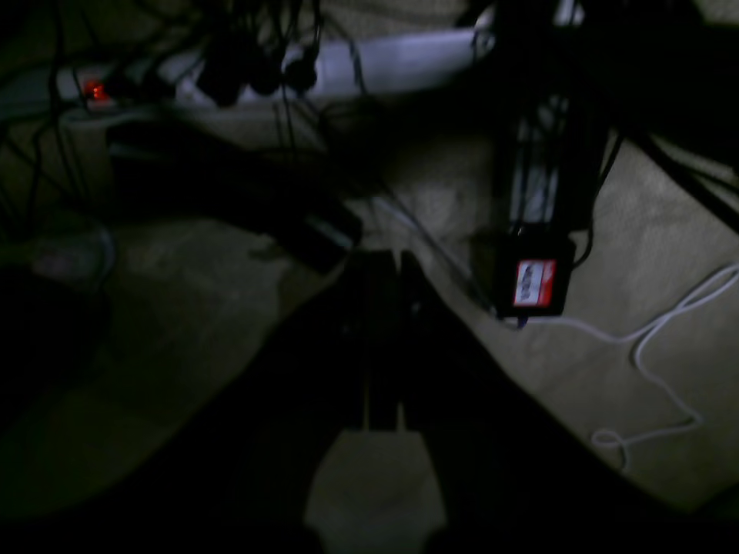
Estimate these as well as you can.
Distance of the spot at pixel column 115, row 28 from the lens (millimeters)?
484 mm
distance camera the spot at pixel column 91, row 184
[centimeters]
61.9 cm
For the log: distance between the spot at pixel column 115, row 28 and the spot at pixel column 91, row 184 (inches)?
9.2 in
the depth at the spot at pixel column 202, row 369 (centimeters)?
81.8 cm
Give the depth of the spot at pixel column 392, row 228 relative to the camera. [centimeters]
63.8 cm
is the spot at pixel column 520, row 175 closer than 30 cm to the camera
no
